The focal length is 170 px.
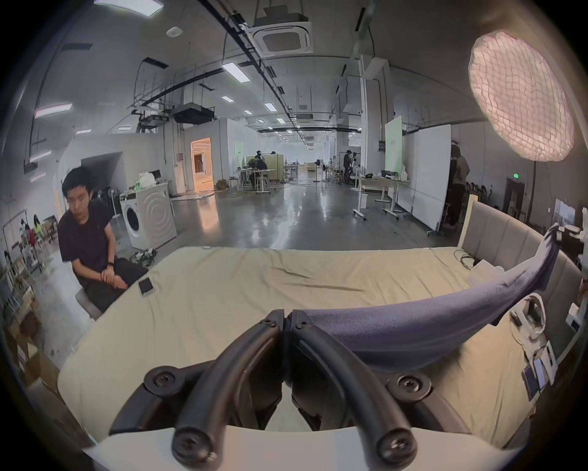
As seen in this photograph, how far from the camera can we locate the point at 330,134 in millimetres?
6122

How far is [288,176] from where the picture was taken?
21.513ft

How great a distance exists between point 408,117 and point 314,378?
7807mm

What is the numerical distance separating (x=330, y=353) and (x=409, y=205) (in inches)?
162.67

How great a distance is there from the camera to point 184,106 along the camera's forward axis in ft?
13.579

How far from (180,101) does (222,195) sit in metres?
4.535

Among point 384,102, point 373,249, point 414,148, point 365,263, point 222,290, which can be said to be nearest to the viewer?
point 222,290

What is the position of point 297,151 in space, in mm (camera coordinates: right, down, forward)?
(154, -3433, 6525)

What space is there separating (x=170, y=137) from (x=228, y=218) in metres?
5.571

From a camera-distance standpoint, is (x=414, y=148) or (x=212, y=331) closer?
(x=212, y=331)

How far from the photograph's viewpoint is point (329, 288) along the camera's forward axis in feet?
2.152

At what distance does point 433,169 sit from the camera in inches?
87.85

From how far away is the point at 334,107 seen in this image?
602.5 cm

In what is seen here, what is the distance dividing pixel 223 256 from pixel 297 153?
6637mm

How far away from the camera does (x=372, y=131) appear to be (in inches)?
185.89

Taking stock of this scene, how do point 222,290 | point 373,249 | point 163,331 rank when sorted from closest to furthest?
1. point 163,331
2. point 222,290
3. point 373,249

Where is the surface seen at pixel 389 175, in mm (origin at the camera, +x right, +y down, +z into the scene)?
(1978, -1266, 3139)

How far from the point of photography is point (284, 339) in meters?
0.085

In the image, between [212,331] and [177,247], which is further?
[177,247]

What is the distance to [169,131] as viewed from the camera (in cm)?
502.3

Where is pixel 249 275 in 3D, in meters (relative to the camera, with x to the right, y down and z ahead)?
(-0.194, 0.173, 0.736)

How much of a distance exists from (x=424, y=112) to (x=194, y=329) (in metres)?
8.460
